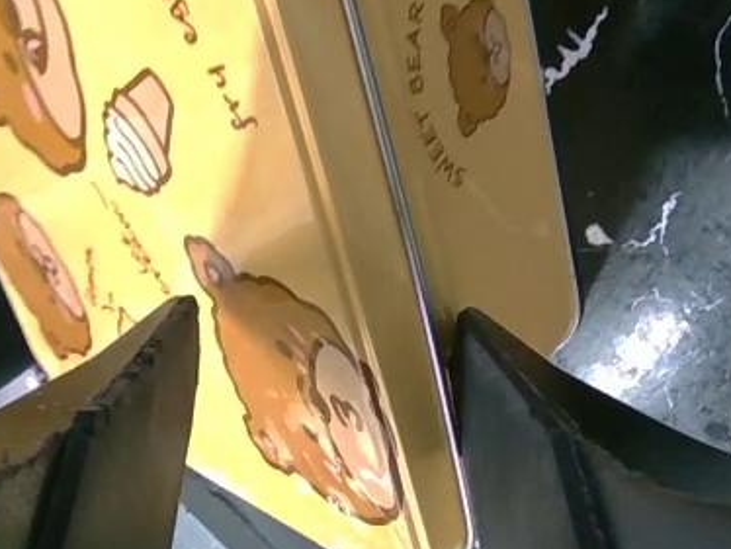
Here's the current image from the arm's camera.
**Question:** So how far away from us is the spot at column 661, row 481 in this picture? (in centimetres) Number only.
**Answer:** 7.1

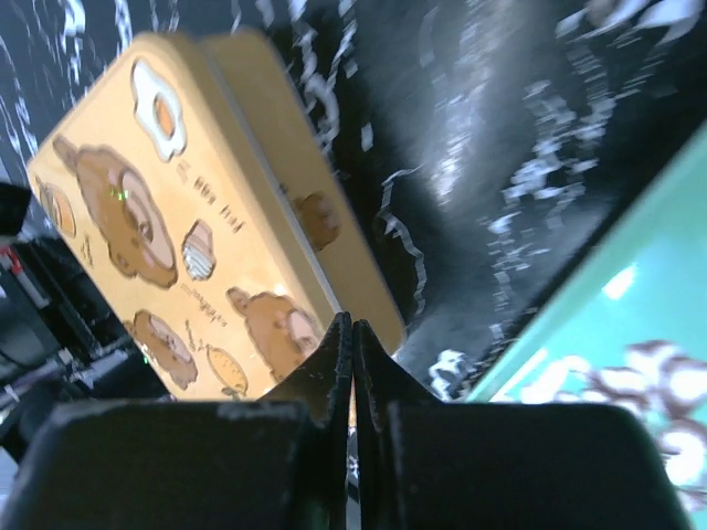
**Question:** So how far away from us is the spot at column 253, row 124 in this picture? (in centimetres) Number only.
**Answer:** 17.0

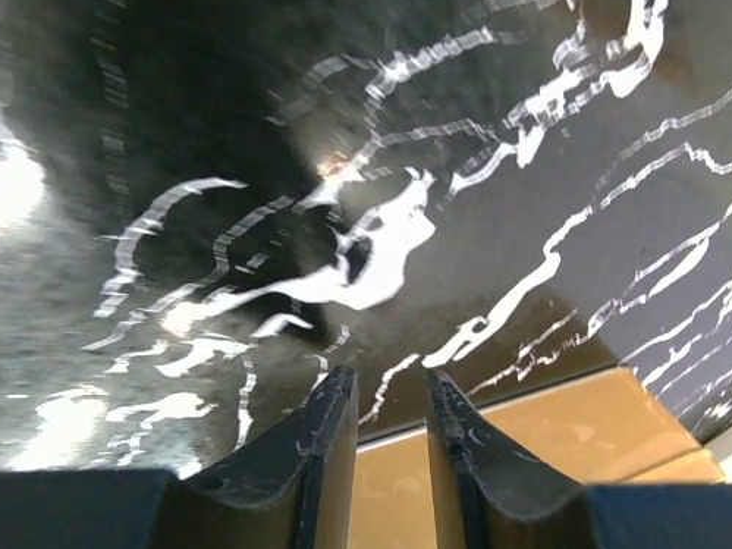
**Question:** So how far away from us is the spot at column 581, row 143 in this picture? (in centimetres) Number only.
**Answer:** 14.3

